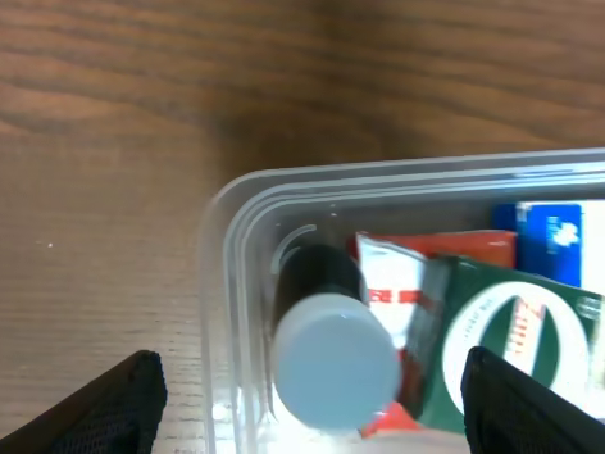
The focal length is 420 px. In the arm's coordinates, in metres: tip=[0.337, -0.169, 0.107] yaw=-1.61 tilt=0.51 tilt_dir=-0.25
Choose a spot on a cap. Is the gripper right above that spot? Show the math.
Cap: pixel (335, 362)
Going straight down, the gripper lands at: (297, 366)
Offset right in the image ≈ 0.009 m
Offset up in the image ≈ 0.001 m
Image right, in the arm's axes = (cos(yaw), sin(yaw)) = (cos(-1.61), sin(-1.61)) = (-0.039, -0.999)
Image up, in the arm's axes = (-sin(yaw), cos(yaw)) = (0.999, -0.039)
Move = offset right × image right + offset up × image up = 0.009 × (-0.039, -0.999) + 0.001 × (0.999, -0.039) = (0.001, -0.009) m
Goal = tip + move = (0.337, -0.169) + (0.001, -0.009) = (0.338, -0.178) m
Distance to move = √(0.001² + (-0.009)²) = 0.009 m
Lined up (within 0.02 m)? 0.009 < 0.02, so yes
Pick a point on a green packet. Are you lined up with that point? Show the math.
Green packet: pixel (495, 307)
Going straight down, the gripper lands at: (297, 366)
Offset right in the image ≈ 0.082 m
Offset up in the image ≈ 0.005 m
Image right, in the arm's axes = (cos(yaw), sin(yaw)) = (cos(-1.61), sin(-1.61)) = (-0.039, -0.999)
Image up, in the arm's axes = (-sin(yaw), cos(yaw)) = (0.999, -0.039)
Move = offset right × image right + offset up × image up = 0.082 × (-0.039, -0.999) + 0.005 × (0.999, -0.039) = (0.002, -0.082) m
Goal = tip + move = (0.337, -0.169) + (0.002, -0.082) = (0.339, -0.251) m
Distance to move = √(0.002² + (-0.082)²) = 0.082 m
Lined up (within 0.02 m)? 0.082 ≥ 0.02, so no
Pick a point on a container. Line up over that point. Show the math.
Container: pixel (421, 196)
Going straight down, the gripper lands at: (297, 366)
Offset right in the image ≈ 0.077 m
Offset up in the image ≈ 0.053 m
Image right, in the arm's axes = (cos(yaw), sin(yaw)) = (cos(-1.61), sin(-1.61)) = (-0.039, -0.999)
Image up, in the arm's axes = (-sin(yaw), cos(yaw)) = (0.999, -0.039)
Move = offset right × image right + offset up × image up = 0.077 × (-0.039, -0.999) + 0.053 × (0.999, -0.039) = (0.050, -0.079) m
Goal = tip + move = (0.337, -0.169) + (0.050, -0.079) = (0.387, -0.248) m
Distance to move = √(0.050² + (-0.079)²) = 0.093 m
Already lined up (within 0.02 m)? 0.093 ≥ 0.02, so no
